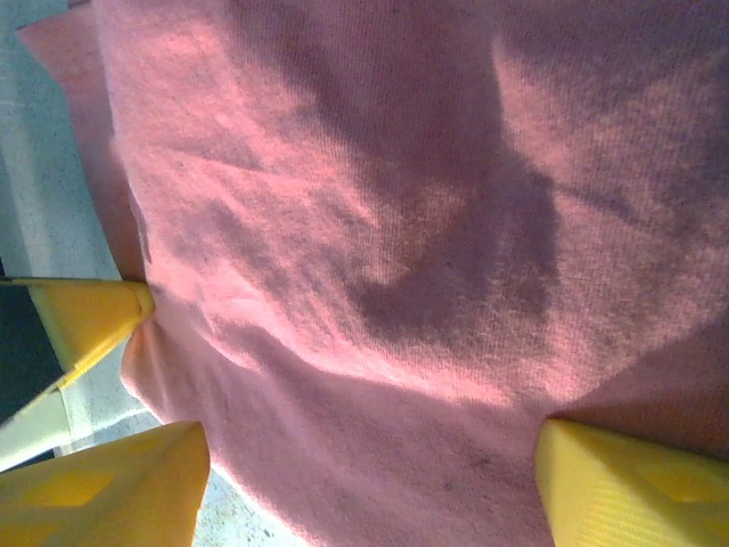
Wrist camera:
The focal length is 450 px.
* **estimated depth of the cloth at column 434, row 221:** 10 cm
* **the cloth at column 434, row 221 above/below tool axis (wrist cam):** 4 cm up
* **left or right the cloth at column 434, row 221:** Right
